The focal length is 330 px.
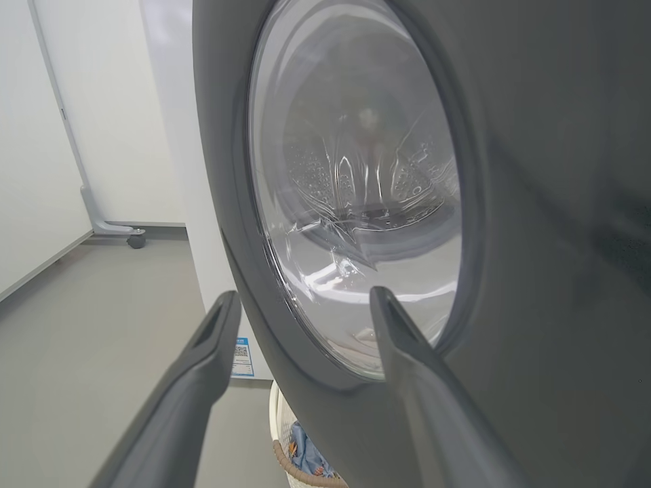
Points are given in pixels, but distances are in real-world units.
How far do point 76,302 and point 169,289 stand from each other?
0.256 m

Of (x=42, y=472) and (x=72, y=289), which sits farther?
(x=72, y=289)

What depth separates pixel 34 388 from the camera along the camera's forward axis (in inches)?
24.27

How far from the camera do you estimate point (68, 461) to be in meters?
0.497

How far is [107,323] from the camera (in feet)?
2.630

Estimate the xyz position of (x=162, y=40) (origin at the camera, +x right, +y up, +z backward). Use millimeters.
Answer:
(-192, 242, -383)

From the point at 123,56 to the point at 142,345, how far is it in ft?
2.696

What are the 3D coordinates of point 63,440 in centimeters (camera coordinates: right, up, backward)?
(-46.8, -35.3, -52.8)

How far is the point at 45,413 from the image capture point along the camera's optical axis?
56.8 cm

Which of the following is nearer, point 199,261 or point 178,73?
point 178,73

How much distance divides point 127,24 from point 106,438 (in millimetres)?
1037

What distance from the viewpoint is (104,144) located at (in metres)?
1.047

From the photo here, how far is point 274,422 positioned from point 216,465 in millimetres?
191

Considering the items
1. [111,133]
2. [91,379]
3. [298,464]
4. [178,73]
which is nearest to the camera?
[178,73]

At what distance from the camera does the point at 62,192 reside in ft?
3.340

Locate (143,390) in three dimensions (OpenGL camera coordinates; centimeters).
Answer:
(-37.0, -29.9, -63.2)

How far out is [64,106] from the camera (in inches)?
39.01

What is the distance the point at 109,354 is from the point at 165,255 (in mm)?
461

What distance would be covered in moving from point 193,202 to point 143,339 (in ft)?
1.563

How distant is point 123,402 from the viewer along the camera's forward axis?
60.4 centimetres

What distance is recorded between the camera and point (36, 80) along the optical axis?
0.896 meters

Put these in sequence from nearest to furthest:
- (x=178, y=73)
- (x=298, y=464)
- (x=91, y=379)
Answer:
(x=178, y=73)
(x=298, y=464)
(x=91, y=379)

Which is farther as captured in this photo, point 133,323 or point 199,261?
point 133,323
